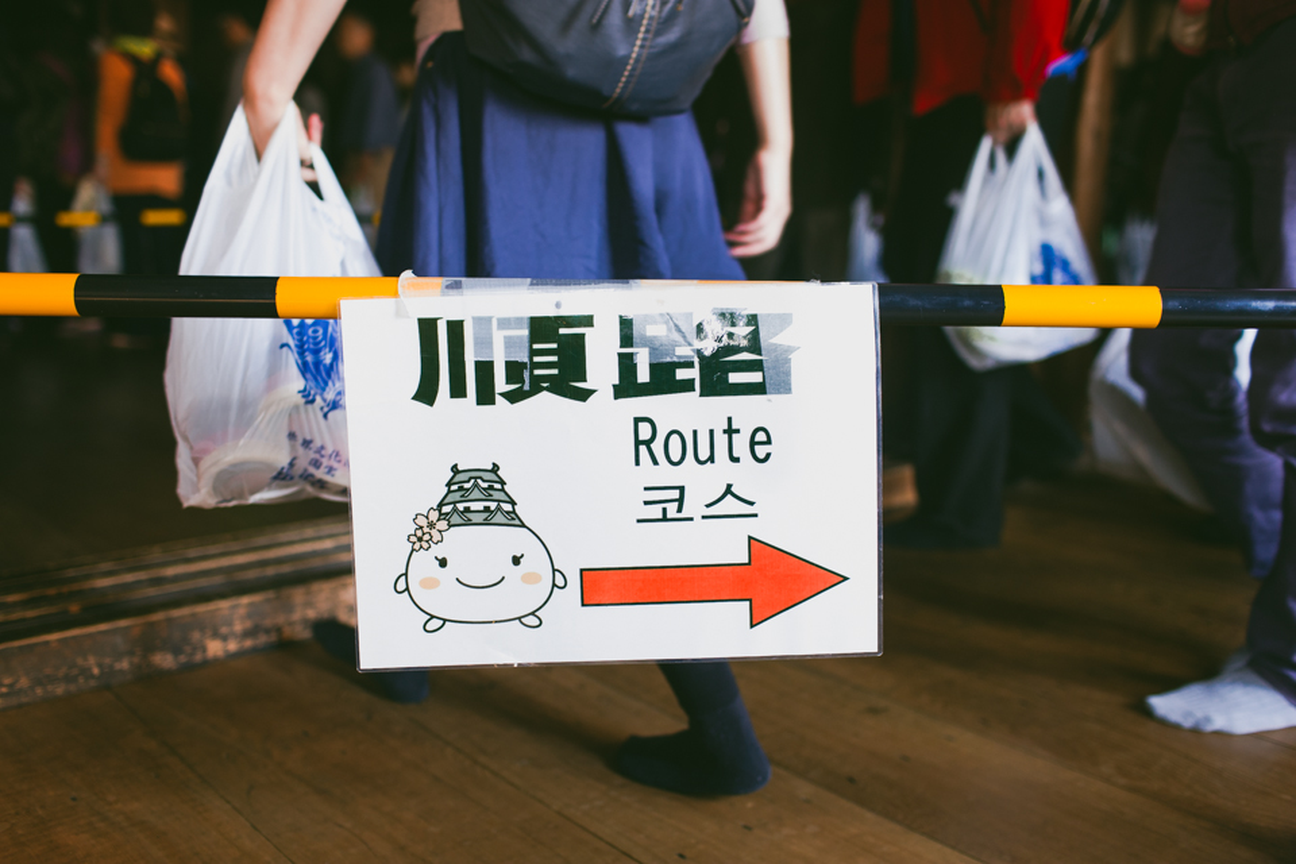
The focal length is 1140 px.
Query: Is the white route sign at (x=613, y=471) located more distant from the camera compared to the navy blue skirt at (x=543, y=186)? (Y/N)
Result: N
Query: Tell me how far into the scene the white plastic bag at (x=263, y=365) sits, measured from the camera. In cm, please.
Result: 112.3
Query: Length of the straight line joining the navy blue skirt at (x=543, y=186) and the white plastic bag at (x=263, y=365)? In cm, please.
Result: 32.6
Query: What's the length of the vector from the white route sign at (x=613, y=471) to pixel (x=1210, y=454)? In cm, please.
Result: 98.8
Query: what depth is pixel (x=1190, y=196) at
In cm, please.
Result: 144.9
